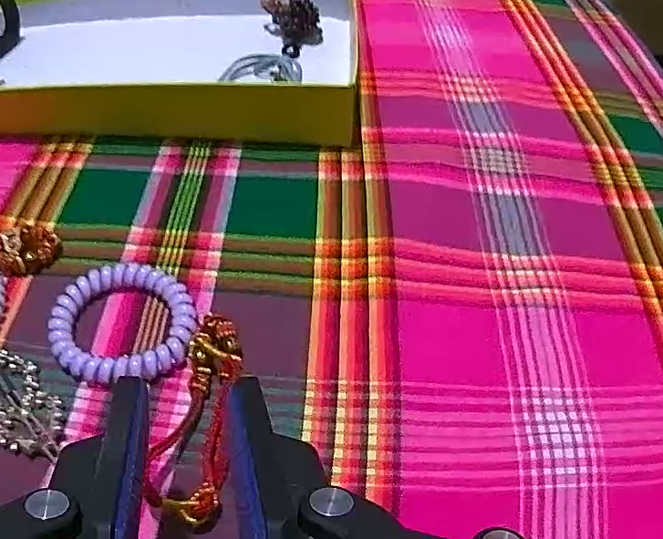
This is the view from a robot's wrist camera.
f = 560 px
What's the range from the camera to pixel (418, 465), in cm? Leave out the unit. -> 16.5
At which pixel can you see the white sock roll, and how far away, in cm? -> not in this picture
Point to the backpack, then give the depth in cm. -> not in frame
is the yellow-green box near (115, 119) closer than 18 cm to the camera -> no
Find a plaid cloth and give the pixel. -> (507, 282)
